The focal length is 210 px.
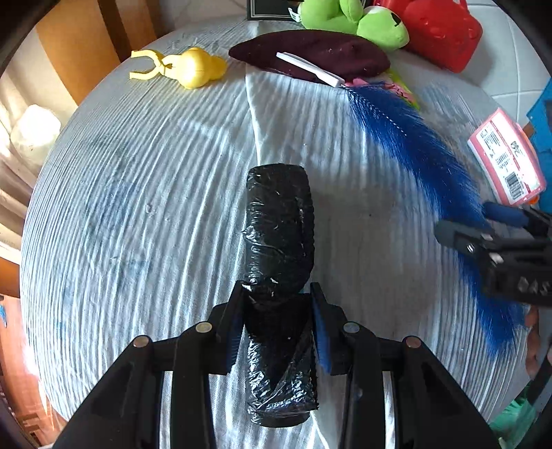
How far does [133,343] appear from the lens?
0.204 feet

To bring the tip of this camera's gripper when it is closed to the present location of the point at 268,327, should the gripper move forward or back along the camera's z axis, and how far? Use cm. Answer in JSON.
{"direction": "back", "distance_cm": 3.1}

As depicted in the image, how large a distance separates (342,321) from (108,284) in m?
0.156

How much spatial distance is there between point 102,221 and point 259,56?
248 mm

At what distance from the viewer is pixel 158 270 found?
0.125 meters

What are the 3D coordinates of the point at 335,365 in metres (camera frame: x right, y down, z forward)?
(0.022, 0.049, 0.066)

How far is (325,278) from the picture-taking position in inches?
5.08

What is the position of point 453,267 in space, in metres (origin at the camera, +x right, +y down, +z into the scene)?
(0.151, 0.029, 0.132)

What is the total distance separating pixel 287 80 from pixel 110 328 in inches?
11.15

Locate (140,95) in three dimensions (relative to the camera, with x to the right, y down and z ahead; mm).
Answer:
(-174, -178, 189)

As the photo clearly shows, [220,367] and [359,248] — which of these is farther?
[359,248]

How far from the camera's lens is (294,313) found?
0.102 m

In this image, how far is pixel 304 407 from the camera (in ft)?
0.271

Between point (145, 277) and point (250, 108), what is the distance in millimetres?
167

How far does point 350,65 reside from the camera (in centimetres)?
17.7

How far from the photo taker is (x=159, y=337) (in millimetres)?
110

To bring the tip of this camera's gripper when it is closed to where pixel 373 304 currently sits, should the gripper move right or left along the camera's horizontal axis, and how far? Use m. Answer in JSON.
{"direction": "right", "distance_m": 0.065}

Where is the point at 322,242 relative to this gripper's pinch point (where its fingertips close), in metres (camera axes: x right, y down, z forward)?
(0.031, -0.028, 0.006)

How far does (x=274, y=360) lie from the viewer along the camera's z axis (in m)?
0.094

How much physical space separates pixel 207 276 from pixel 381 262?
11.6cm

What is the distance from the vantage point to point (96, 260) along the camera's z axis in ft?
0.405

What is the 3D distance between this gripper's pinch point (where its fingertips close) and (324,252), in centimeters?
3.9

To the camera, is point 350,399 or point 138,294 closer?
point 350,399

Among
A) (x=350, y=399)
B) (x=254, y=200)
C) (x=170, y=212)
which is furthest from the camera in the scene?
(x=170, y=212)

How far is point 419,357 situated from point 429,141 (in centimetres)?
16.1

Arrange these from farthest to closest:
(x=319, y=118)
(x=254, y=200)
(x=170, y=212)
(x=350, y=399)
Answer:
(x=319, y=118), (x=170, y=212), (x=254, y=200), (x=350, y=399)

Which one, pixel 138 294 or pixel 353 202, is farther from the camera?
pixel 353 202
